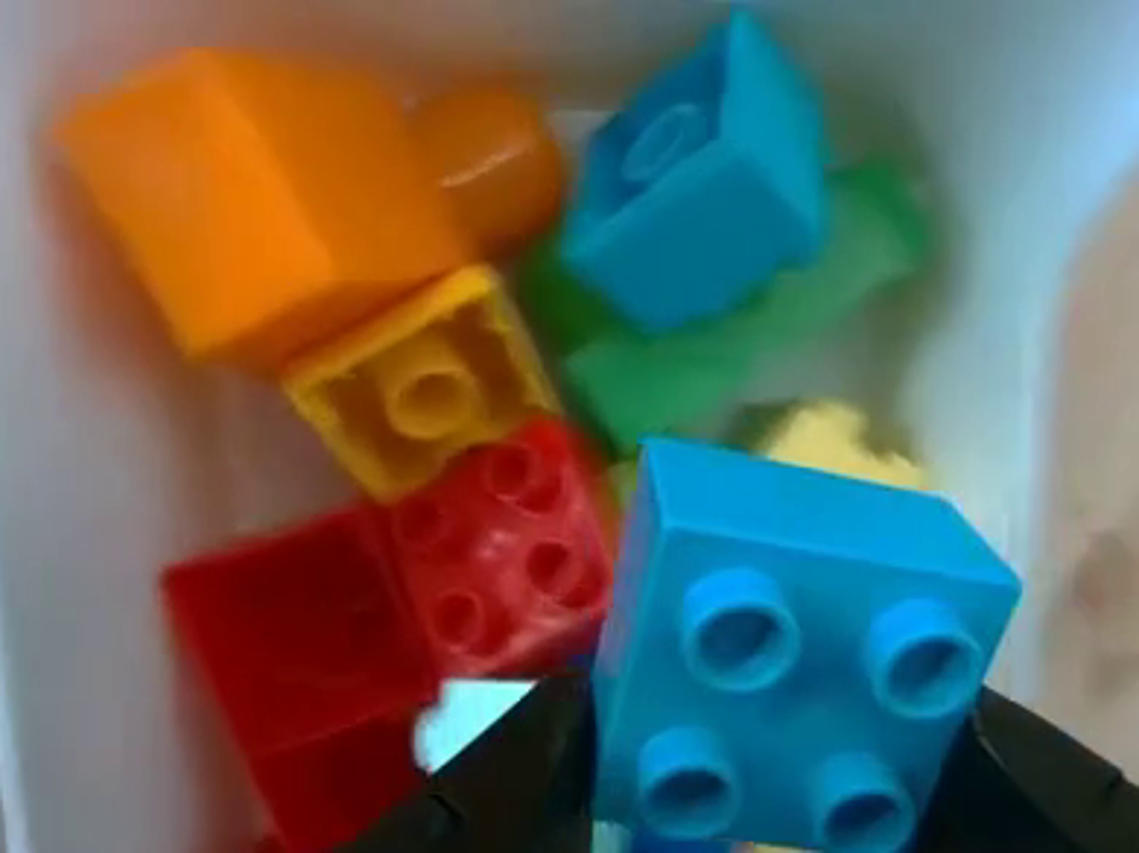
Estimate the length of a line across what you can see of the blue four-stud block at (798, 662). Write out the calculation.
Actual size ≈ 3.6 cm
Edges: (760, 841), (839, 476)
Size in pixels = √((839 - 760)² + (841 - 476)²) = 373 px
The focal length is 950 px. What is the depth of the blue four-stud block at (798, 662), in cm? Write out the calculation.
Depth = focal length × actual size / size in pixels = 950 × 3.6 / 373 = 9.2 cm
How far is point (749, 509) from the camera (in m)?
0.085
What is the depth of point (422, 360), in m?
0.135
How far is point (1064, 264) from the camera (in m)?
0.133
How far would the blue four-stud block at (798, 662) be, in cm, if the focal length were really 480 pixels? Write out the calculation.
Depth = focal length × actual size / size in pixels = 480 × 3.6 / 373 = 4.6 cm
